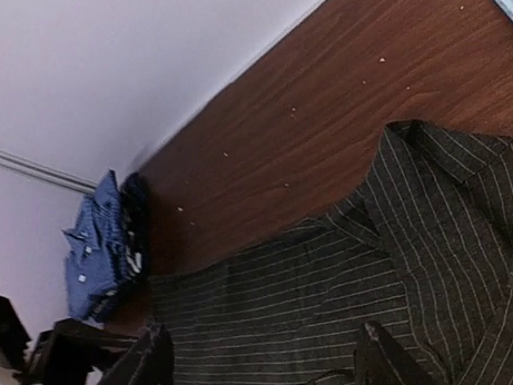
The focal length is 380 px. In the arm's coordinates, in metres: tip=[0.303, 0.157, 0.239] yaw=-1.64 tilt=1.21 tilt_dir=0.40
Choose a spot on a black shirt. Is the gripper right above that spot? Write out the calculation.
Black shirt: pixel (431, 278)
Going straight down, the gripper lands at: (493, 324)
Error right in the picture ≈ -0.048 m
Error up in the picture ≈ 0.047 m
Picture right, in the arm's axes = (cos(yaw), sin(yaw)) = (cos(-1.64), sin(-1.64)) = (-0.069, -0.998)
Picture up, in the arm's axes = (-sin(yaw), cos(yaw)) = (0.998, -0.069)
Move = error right · picture right + error up · picture up = -0.048 · (-0.069, -0.998) + 0.047 · (0.998, -0.069) = (0.050, 0.045) m
Goal = tip + move = (0.303, 0.157) + (0.050, 0.045) = (0.353, 0.202) m
Distance to move = √(0.050² + 0.045²) = 0.067 m
Lined up (within 0.02 m)? 0.067 ≥ 0.02, so no
